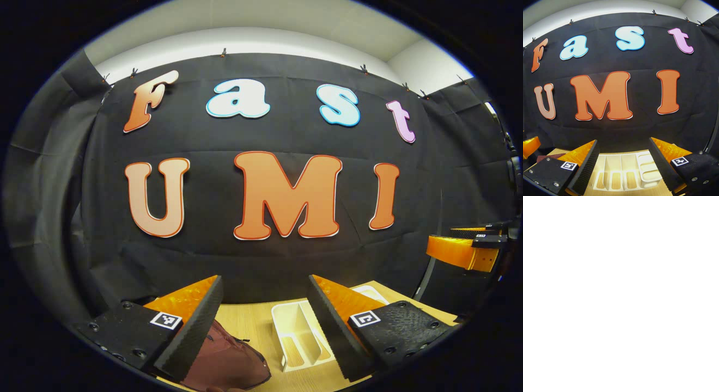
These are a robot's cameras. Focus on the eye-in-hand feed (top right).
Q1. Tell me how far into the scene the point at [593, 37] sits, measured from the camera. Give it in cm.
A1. 55.6 centimetres, roughly.

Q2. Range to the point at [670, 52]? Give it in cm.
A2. Close to 53.0 centimetres.

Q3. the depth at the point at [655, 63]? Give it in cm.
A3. 54.5 centimetres, roughly.

